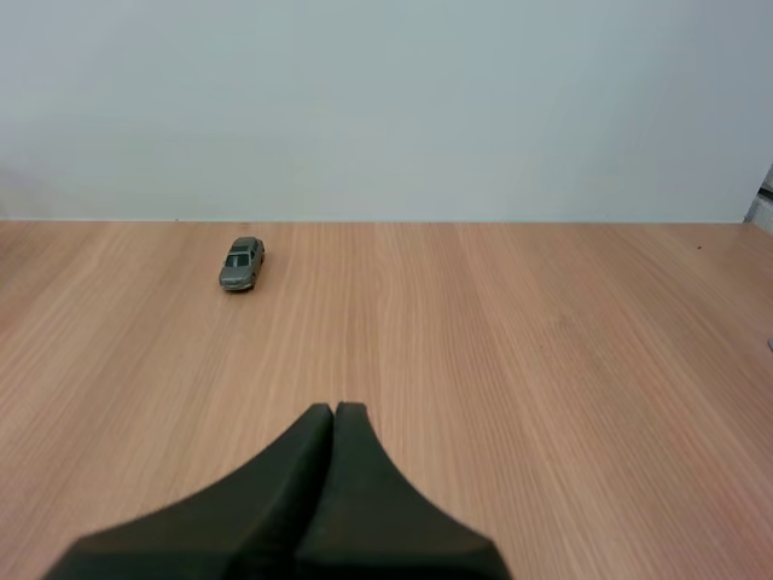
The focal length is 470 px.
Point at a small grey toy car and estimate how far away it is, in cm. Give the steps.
Pixel: (239, 271)
Endpoints: (226, 258), (259, 271)
Size in the image = √((259 - 226)² + (271 - 258)²) = 35 px
Actual size ≈ 2.8 cm
Distance from the camera = focal length · actual size / size in the image = 470 · 2.8 / 35 = 37.6 cm
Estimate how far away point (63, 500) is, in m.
0.228
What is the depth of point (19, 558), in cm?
20.6
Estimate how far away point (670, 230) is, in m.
0.490
